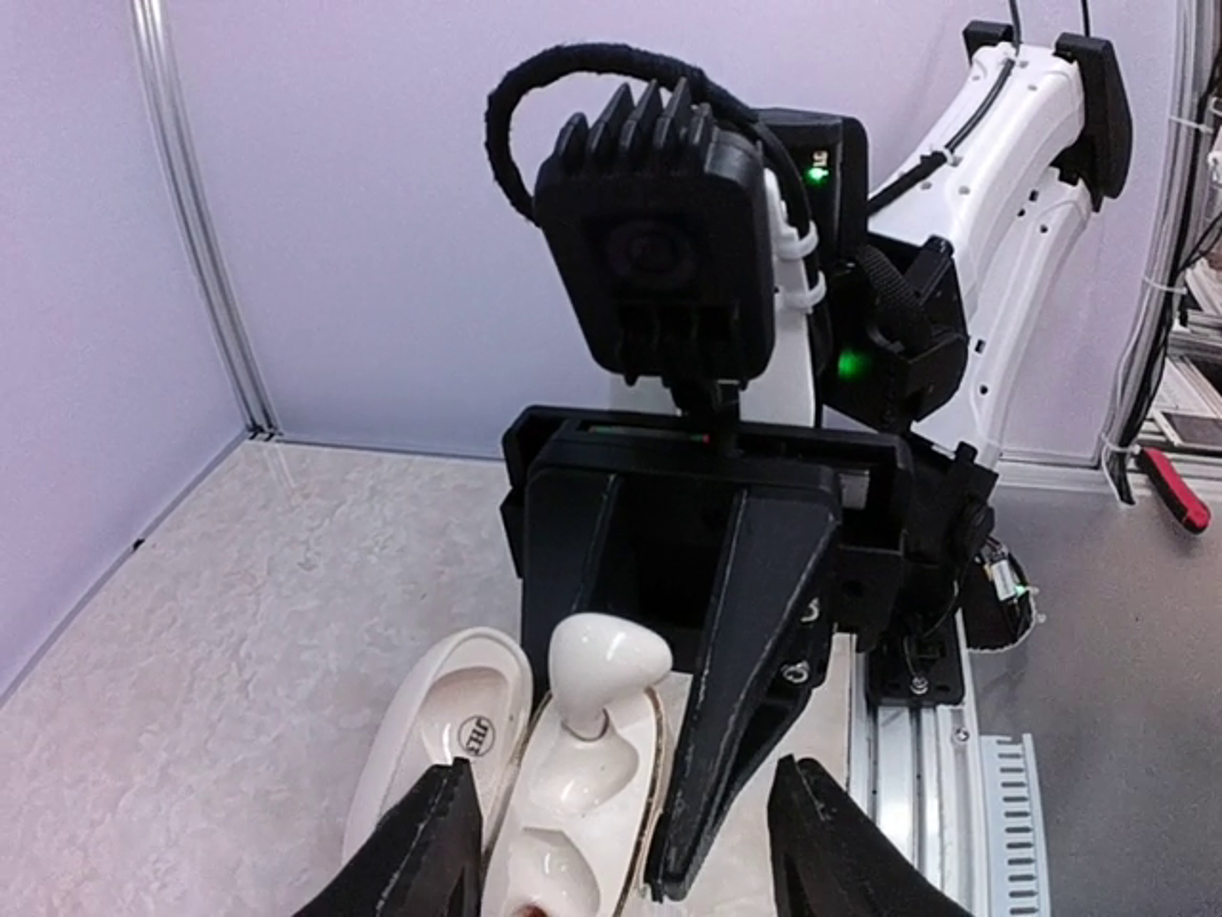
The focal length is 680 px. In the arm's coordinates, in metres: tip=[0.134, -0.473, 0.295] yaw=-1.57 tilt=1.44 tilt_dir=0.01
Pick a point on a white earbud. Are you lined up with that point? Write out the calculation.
White earbud: pixel (604, 658)
Where the gripper would land if it went straight down: (621, 793)
Gap right in the picture ≈ -0.002 m
Gap up in the picture ≈ 0.014 m
Picture right, in the arm's axes = (cos(yaw), sin(yaw)) = (cos(-1.57), sin(-1.57)) = (0.001, -1.000)
Picture up, in the arm's axes = (-sin(yaw), cos(yaw)) = (1.000, 0.001)
Move = gap right × picture right + gap up × picture up = -0.002 × (0.001, -1.000) + 0.014 × (1.000, 0.001) = (0.014, 0.002) m
Goal = tip + move = (0.134, -0.473) + (0.014, 0.002) = (0.148, -0.471) m
Distance to move = √(0.014² + 0.002²) = 0.014 m
Lined up (within 0.02 m)? 0.014 < 0.02, so yes
